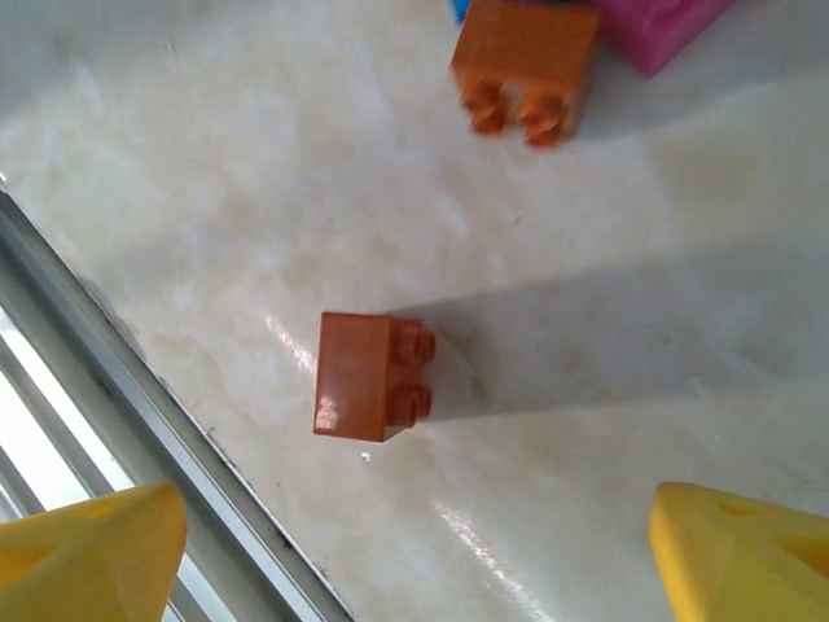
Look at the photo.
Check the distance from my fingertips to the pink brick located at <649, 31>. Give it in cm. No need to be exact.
12 cm away.

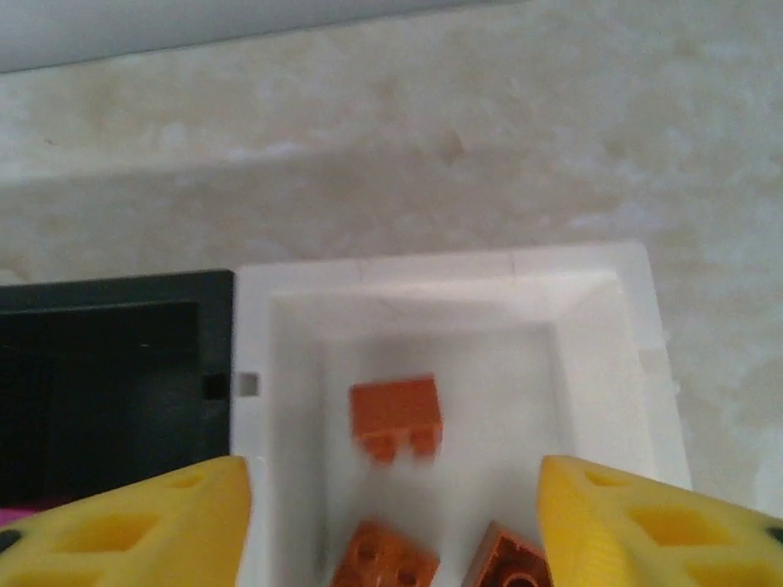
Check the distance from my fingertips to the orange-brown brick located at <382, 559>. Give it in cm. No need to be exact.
10 cm away.

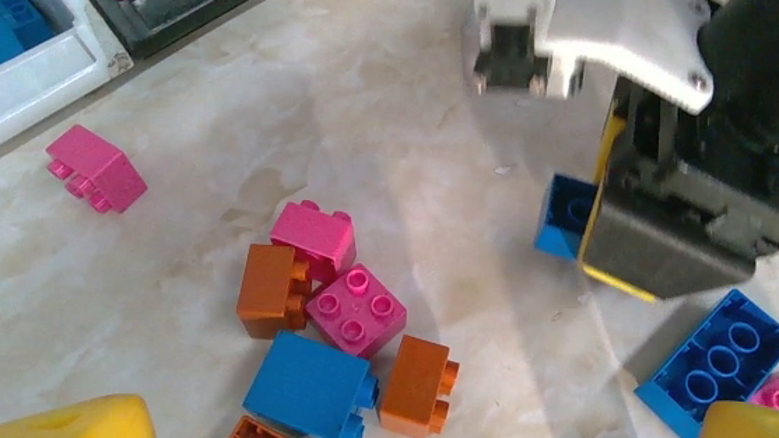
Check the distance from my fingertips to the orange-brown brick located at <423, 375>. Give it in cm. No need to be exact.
12 cm away.

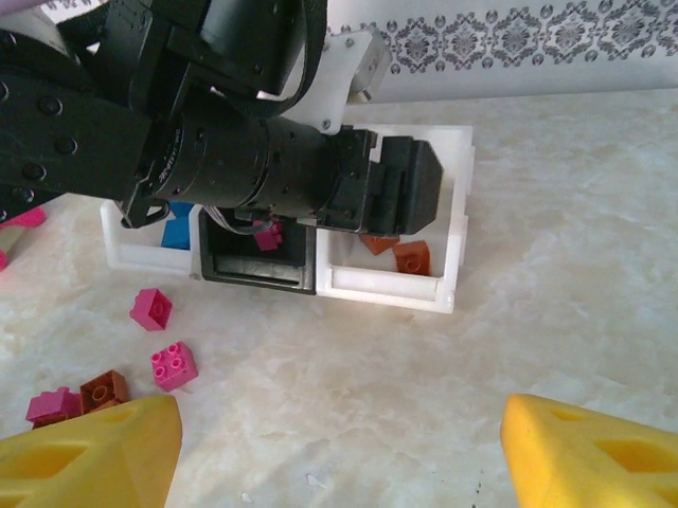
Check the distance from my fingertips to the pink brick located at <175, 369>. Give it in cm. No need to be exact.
31 cm away.

